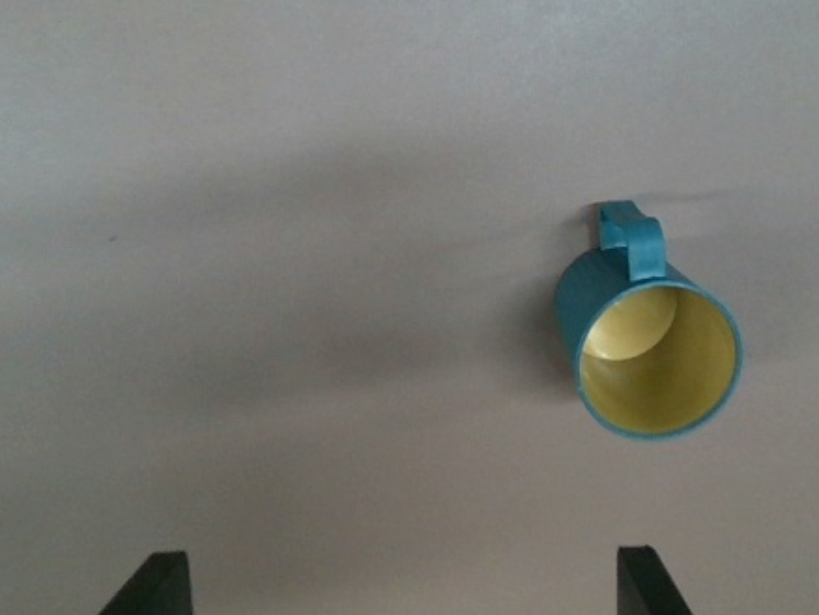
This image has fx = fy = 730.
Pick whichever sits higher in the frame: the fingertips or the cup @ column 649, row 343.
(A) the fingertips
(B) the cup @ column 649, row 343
B
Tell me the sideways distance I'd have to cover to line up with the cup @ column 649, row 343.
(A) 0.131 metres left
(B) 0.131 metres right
B
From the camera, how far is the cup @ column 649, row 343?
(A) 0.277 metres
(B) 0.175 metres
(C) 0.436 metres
C
